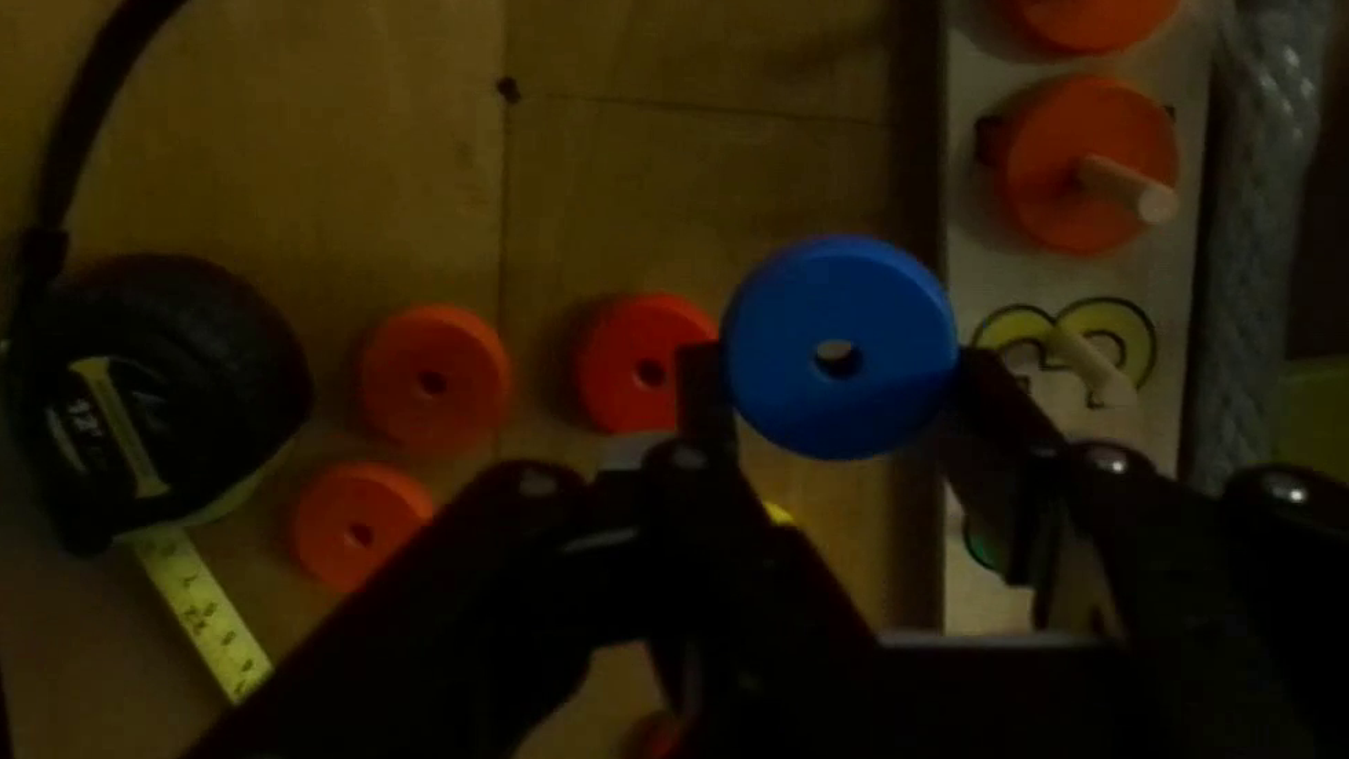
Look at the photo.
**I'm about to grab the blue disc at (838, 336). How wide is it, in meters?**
0.037

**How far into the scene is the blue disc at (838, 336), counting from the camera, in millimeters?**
162

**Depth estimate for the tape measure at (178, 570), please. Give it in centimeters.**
26.4

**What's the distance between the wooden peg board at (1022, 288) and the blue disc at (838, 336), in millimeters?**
83

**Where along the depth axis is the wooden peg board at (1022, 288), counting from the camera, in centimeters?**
22.6

